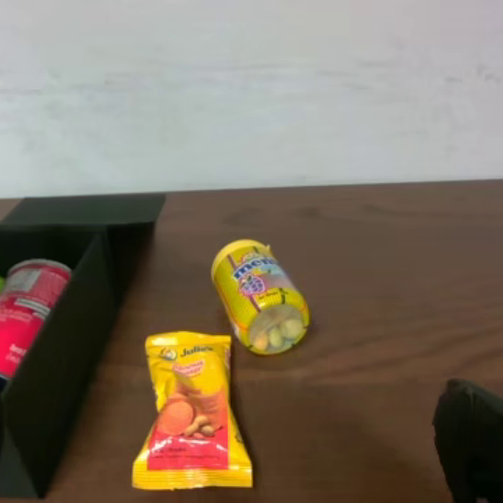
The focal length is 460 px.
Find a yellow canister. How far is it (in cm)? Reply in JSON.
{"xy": [264, 302], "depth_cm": 31.2}
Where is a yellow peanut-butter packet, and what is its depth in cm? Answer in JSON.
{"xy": [193, 456], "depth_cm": 24.9}
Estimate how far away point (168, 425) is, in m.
0.26
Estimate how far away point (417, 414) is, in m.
0.29
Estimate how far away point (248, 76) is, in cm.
54.3
